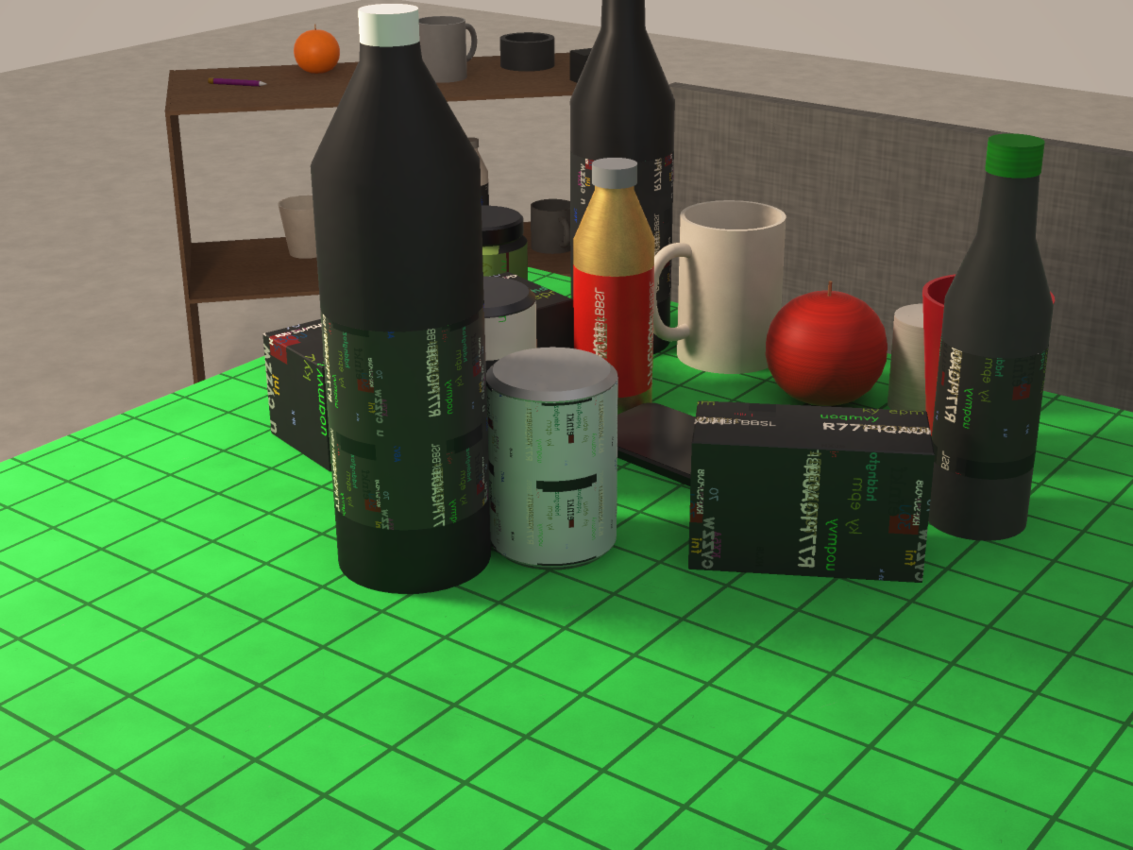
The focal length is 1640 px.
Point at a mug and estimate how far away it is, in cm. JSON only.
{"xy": [725, 284], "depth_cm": 116.9}
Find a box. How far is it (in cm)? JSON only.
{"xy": [810, 490], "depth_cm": 89.9}
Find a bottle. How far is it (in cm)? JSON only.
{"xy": [993, 357], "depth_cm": 91.3}
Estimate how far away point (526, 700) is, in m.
0.81
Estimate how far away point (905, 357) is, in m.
1.11
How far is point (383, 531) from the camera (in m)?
0.89
